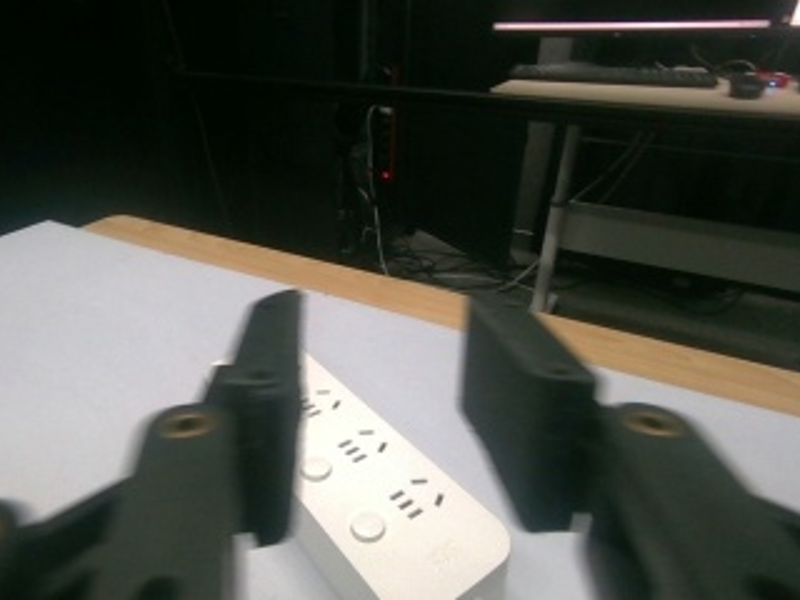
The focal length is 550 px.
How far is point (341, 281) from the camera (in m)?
0.56
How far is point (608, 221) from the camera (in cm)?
155.8
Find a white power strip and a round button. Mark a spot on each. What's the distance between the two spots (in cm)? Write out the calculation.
White power strip: pixel (401, 536), depth ≈ 23.5 cm
Round button: pixel (366, 526), depth ≈ 23.8 cm
Difference across the image ≈ 1.5 cm
Depth difference = 23.8 − 23.5 = 0.3 cm
Distance = √(difference across the image² + depth difference²) = √(1.5² + 0.3²) = 1.5 cm
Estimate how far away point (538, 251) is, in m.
2.03
